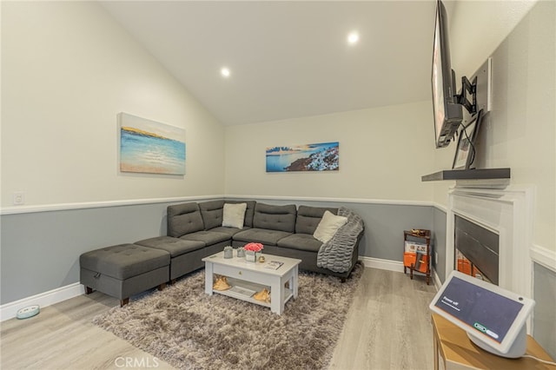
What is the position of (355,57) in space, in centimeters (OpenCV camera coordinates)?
(95, -155, 294)

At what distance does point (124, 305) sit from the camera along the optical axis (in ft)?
7.72

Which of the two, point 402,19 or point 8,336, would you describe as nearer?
point 8,336

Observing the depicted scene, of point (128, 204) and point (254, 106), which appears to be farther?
point (254, 106)

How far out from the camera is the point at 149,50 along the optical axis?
3.39 meters

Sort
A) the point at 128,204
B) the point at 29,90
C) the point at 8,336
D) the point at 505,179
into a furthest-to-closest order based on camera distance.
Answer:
the point at 128,204 → the point at 29,90 → the point at 8,336 → the point at 505,179

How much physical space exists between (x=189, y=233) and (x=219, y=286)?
1338 millimetres

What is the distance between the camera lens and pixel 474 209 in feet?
4.84

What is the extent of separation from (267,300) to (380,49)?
301 centimetres

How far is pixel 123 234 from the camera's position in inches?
121

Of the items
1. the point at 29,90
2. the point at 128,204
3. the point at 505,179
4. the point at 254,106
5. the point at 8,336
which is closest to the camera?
the point at 505,179

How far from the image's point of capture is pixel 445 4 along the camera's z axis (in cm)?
228

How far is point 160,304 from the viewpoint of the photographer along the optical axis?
2.38 m

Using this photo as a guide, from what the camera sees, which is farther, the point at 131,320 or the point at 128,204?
the point at 128,204

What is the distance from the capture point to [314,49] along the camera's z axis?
115 inches

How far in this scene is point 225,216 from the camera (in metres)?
4.29

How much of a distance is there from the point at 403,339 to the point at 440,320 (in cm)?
109

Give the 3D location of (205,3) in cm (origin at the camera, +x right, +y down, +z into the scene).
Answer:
(-79, -199, 263)

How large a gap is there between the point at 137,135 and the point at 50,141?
91cm

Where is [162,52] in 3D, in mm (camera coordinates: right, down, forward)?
(-1619, -1864, 3391)

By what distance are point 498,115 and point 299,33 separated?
223 centimetres

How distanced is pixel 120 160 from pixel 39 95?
0.96m

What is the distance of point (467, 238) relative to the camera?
1657 mm
